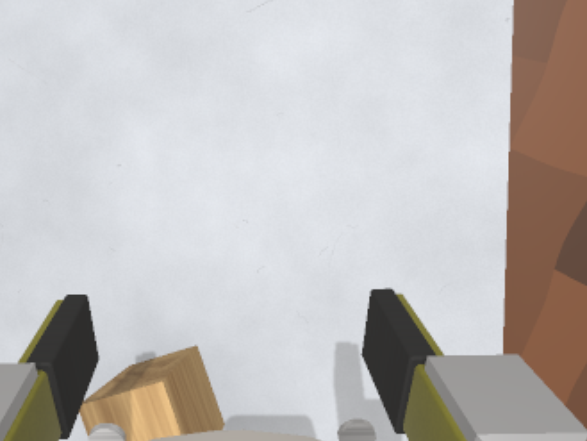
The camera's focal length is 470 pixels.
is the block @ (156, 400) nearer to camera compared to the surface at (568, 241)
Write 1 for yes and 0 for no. 1
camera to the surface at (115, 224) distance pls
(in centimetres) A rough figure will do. 19 centimetres.
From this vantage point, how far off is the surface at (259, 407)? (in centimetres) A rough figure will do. 19 centimetres.
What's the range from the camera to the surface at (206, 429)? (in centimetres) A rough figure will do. 16 centimetres.
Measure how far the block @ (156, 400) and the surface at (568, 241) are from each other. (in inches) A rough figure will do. 6 inches.
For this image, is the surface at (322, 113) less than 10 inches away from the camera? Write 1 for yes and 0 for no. 1
